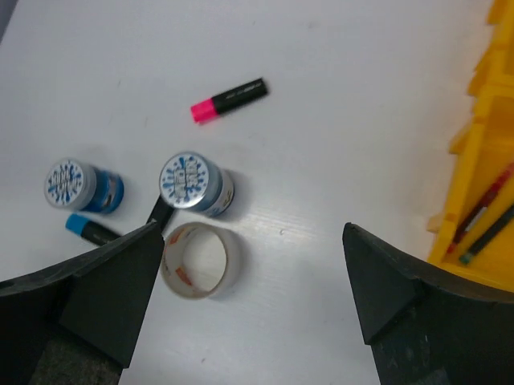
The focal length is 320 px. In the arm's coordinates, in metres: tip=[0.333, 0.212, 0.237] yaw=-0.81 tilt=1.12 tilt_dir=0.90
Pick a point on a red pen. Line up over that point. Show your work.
Red pen: at (491, 192)
Spot straight below the gripper: (315, 250)
Error right in the image ≈ 0.181 m
Error up in the image ≈ 0.055 m
Image right, in the arm's axes = (cos(yaw), sin(yaw)) = (cos(-0.81), sin(-0.81)) = (0.689, -0.724)
Image up, in the arm's axes = (-sin(yaw), cos(yaw)) = (0.724, 0.689)
Move = error right × image right + error up × image up = 0.181 × (0.689, -0.724) + 0.055 × (0.724, 0.689) = (0.165, -0.093) m
Target = tip + move = (0.333, 0.212) + (0.165, -0.093) = (0.498, 0.119) m
Distance to move = √(0.165² + (-0.093)²) = 0.189 m
Already lined up (within 0.02 m)? 0.189 ≥ 0.02, so no
